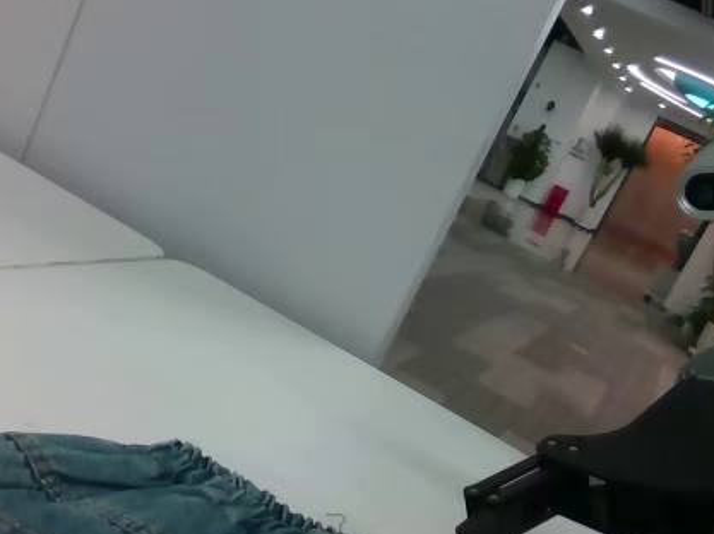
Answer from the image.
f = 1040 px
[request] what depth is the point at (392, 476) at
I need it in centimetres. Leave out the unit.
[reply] 62.9
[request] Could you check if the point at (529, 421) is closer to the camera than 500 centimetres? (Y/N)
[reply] Y
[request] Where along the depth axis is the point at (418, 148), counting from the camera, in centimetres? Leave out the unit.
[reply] 85.5
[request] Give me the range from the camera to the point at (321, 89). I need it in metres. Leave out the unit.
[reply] 0.876
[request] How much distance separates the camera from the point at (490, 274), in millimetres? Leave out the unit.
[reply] 5504
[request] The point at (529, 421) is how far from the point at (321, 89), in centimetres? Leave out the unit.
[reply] 278.5
